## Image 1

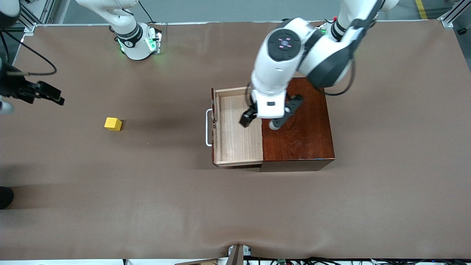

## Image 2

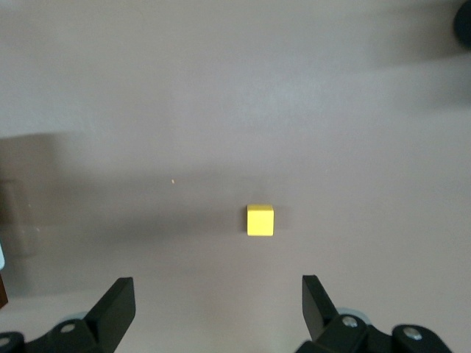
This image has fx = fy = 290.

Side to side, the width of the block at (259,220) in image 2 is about 51 millimetres.
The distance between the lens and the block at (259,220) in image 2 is 538 millimetres.
